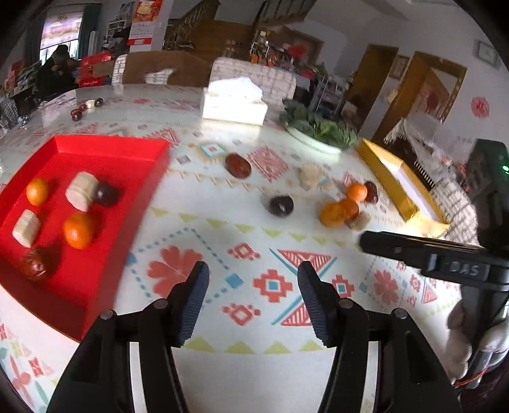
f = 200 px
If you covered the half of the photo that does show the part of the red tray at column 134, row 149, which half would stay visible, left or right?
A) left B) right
B)
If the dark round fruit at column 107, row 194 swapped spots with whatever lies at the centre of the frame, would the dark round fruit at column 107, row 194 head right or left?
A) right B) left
A)
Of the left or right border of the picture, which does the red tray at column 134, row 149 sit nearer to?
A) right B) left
B)
